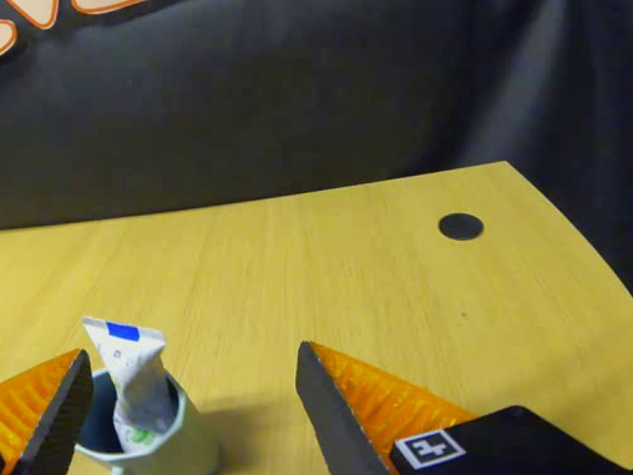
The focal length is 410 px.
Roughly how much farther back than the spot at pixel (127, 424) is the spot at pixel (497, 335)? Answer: 12.0 cm
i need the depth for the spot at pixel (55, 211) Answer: 53.9 cm
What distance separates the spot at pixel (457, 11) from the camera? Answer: 43.9 cm
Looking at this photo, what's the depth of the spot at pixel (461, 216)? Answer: 44.9 cm
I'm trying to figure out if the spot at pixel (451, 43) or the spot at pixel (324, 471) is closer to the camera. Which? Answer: the spot at pixel (324, 471)
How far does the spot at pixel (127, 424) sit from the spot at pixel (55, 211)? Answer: 51.0 cm
